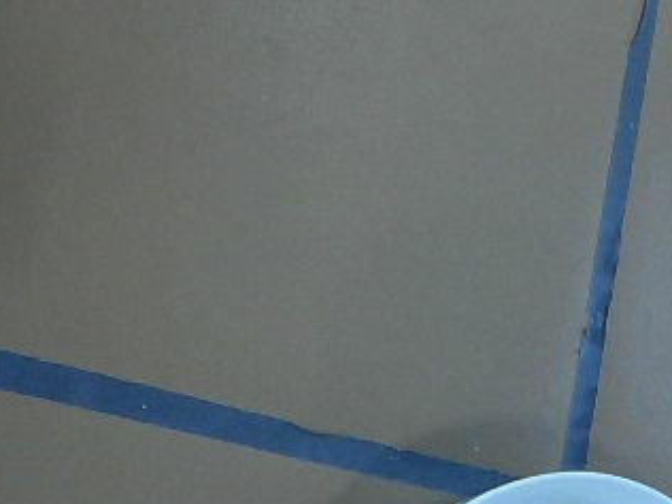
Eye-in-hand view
Measured from the camera, the point at <160, 309> is 26.8 centimeters away.
Measured point to point, the point at <86, 3> and the point at <160, 309> are 8.6 centimeters apart.
The range from the camera to the point at <328, 158> is 29.6 centimeters.
The point at <86, 3> is at a depth of 26.0 centimeters.
Looking at the point at <500, 294> and the point at <71, 362>, the one further back is the point at <500, 294>.
